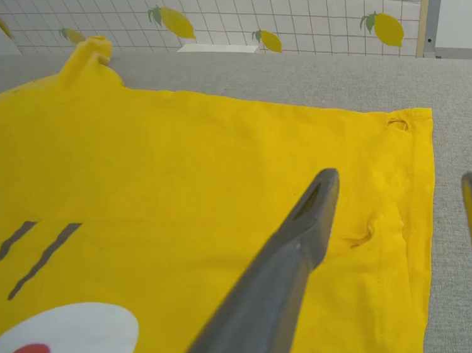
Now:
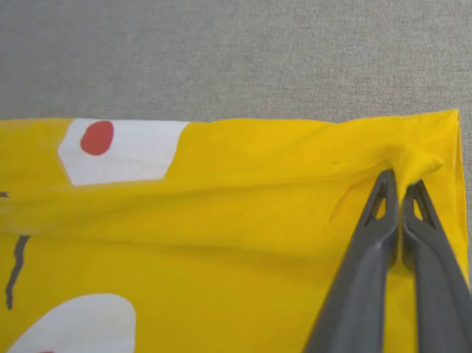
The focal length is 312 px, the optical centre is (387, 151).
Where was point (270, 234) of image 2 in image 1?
hidden
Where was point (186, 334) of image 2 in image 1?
out of view
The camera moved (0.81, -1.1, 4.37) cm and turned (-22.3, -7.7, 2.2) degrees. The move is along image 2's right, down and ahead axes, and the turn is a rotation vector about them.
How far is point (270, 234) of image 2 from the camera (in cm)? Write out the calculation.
Same point in image 1: hidden, so can't triangulate
Depth by eye ≈ 13.7 cm
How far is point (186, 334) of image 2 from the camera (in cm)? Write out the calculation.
Same point in image 1: out of view, so can't triangulate
Depth by eye ≈ 12.8 cm
